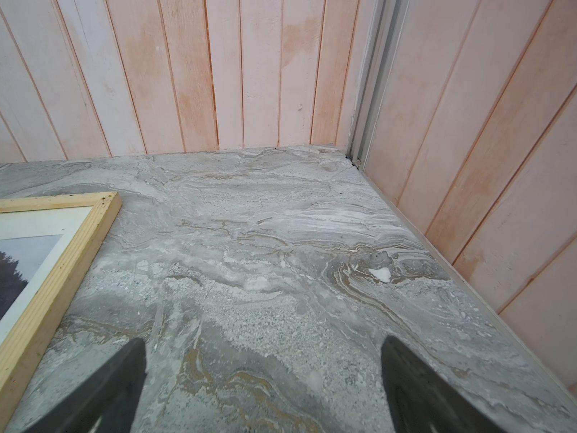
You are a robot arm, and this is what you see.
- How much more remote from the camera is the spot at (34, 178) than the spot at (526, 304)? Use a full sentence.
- Depth-wise, the spot at (34, 178) exceeds the spot at (526, 304) by 7.5cm.
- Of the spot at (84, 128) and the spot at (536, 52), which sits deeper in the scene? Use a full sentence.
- Looking at the spot at (84, 128) and the spot at (536, 52), the one further back is the spot at (84, 128).
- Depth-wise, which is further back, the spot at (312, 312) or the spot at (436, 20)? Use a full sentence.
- Of the spot at (312, 312) and the spot at (436, 20), the one farther from the camera is the spot at (436, 20).
